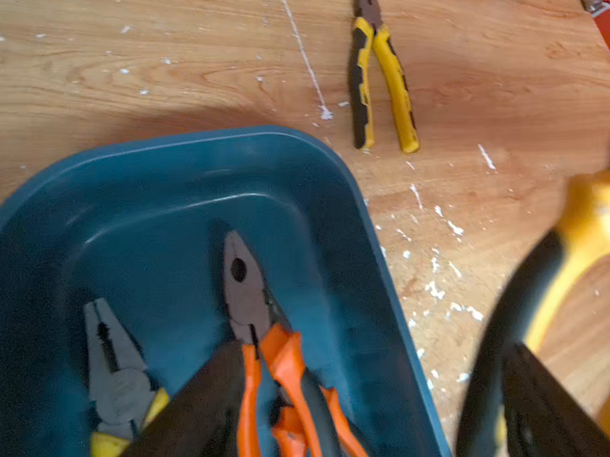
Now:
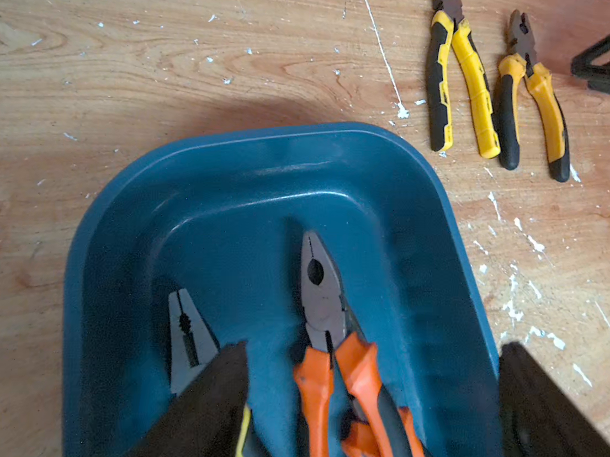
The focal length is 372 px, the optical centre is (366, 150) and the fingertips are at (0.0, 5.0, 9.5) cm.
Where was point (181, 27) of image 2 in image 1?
[91, 39]
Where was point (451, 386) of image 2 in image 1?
[373, 361]
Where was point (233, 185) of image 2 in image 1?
[150, 194]
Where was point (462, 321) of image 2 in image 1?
[380, 304]
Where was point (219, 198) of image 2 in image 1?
[137, 208]
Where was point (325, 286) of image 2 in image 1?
[249, 282]
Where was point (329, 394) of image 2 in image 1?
[256, 383]
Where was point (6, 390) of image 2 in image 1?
out of view
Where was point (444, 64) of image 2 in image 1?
[364, 67]
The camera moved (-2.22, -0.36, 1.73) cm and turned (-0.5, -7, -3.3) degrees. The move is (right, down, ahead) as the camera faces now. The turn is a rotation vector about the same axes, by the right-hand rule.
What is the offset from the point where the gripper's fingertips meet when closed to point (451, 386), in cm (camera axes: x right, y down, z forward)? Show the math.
Match in image 1: (373, 361)
Lens distortion: small
Without the rotation = (373, 361) rotated by (0.5, 7, 3.3) degrees = (406, 360)
Shift in x = 406 - 451 = -45 px
Pixels from centre = 406 - 366 = 40 px
Depth = (focal length × move right - pixels from centre × move ahead) / shift = (372 × (-2.22) - 40 × 1.73) / (-45) = (-825.84 - 69.2) / (-45) = -895.04 / (-45) = 19.9 cm
Right of the camera ≈ 4.6 cm
Down from the camera ≈ 11.8 cm
Offset = (right, down, depth) - fingertips = (4.6, 11.8, 19.9) - (0.0, 5.0, 9.5) = (4.6, 6.8, 10.4) cm
Would closing now pinch that exact spot? no
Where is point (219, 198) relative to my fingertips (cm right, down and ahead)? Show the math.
Match in image 1: (137, 208)
Lens distortion: small
Without the rotation = (137, 208) rotated by (0.5, 7, 3.3) degrees = (193, 190)
Shift in x = 193 - 219 = -26 px
Pixels from centre = 193 - 366 = -173 px
Depth = (focal length × move right - pixels from centre × move ahead) / shift = (372 × (-2.22) - (-173) × 1.73) / (-26) = (-825.84 - (-299.29)) / (-26) = -526.55 / (-26) = 20.3 cm
Right of the camera = (x - centre x) × depth / focal length = (219 - 366) × 20.3 / 372 = -8.0 cm
Down from the camera = (y - centre y) × depth / focal length = (198 - 150) × 20.3 / 372 = 2.6 cm
Offset = (right, down, depth) - fingertips = (-8.0, 2.6, 20.3) - (0.0, 5.0, 9.5) = (-8.0, -2.4, 10.8) cm
Would closing now pinch that exact spot? no
